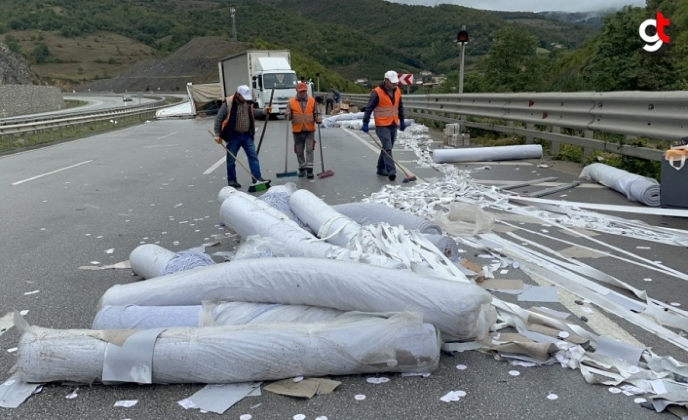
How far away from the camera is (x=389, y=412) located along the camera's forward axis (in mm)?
2986

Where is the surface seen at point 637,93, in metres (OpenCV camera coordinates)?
(4.05, -1.61, 8.36)

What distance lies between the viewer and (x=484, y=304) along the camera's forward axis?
3.46m

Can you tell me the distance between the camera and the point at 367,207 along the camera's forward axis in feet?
19.5

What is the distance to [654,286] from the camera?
4.49 metres

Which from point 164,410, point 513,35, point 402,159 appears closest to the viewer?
point 164,410

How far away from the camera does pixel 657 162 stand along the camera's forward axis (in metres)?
9.03

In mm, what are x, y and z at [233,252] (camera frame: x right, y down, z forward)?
(-1049, 401, 5723)

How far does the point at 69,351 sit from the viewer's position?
128 inches

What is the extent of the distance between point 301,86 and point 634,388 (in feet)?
28.7

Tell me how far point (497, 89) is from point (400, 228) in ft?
90.1

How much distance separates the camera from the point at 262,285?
3.71 metres

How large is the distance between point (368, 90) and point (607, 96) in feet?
169

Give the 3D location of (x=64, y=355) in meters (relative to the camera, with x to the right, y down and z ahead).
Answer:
(-1.50, 0.78, 3.24)

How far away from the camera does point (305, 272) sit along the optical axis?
3.68 m

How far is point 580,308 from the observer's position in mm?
4113

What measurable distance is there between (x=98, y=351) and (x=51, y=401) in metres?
0.33

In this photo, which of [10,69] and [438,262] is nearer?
[438,262]

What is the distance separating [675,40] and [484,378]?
28.1m

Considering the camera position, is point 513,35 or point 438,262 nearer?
point 438,262

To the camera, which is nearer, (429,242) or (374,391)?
(374,391)

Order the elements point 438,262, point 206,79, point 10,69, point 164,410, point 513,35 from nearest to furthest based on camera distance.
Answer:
point 164,410 → point 438,262 → point 513,35 → point 10,69 → point 206,79

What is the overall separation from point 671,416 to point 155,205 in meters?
6.95
